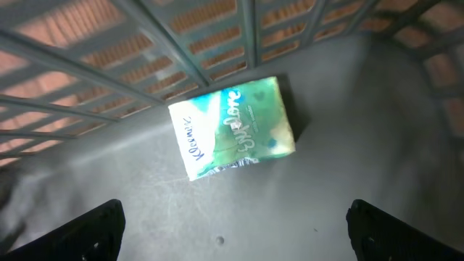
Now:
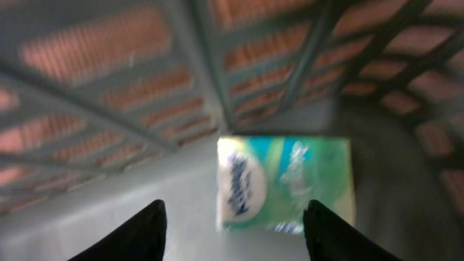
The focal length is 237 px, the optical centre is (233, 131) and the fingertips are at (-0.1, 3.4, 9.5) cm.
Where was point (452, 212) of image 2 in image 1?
[447, 136]
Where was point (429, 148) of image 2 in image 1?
[434, 79]
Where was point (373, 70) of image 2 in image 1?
[390, 3]
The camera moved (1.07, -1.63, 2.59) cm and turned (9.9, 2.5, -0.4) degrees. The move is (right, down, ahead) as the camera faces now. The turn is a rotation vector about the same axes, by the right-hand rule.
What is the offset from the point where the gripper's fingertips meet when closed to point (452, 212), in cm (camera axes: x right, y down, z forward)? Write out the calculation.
Match in image 1: (447, 136)
Lens distortion: small
With the camera's turn undone = (447, 136) rotated by (-9.9, -2.5, 0.4) degrees = (433, 178)
Disparity in y = 178 - 212 = -34 px
Pixels from centre = 178 - 131 = 47 px
Depth = (focal length · move down - pixels from centre · move ahead) / disparity = (237 · (-1.63) - 47 · 2.59) / (-34) = (-386.31 - 121.73) / (-34) = -508.04 / (-34) = 14.9 cm
Right of the camera ≈ 13.9 cm
Down from the camera ≈ 5.2 cm
From the fingertips = (right, down, depth) - fingertips = (13.9, 5.2, 14.9) - (-0.1, 3.4, 9.5) = (14.0, 1.8, 5.4) cm
Between the fingers? no
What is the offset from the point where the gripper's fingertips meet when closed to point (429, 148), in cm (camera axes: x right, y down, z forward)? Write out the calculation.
Match in image 1: (434, 79)
Lens distortion: small
With the camera's turn undone = (434, 79) rotated by (-9.9, -2.5, 0.4) degrees = (413, 123)
Disparity in y = 123 - 148 = -25 px
Pixels from centre = 123 - 131 = -8 px
Depth = (focal length · move down - pixels from centre · move ahead) / disparity = (237 · (-1.63) - (-8) · 2.59) / (-25) = (-386.31 - (-20.72)) / (-25) = -365.59 / (-25) = 14.6 cm
Right of the camera ≈ 12.3 cm
Down from the camera ≈ 1.1 cm
From the fingertips = (right, down, depth) - fingertips = (12.3, 1.1, 14.6) - (-0.1, 3.4, 9.5) = (12.4, -2.3, 5.1) cm
Between the fingers? no
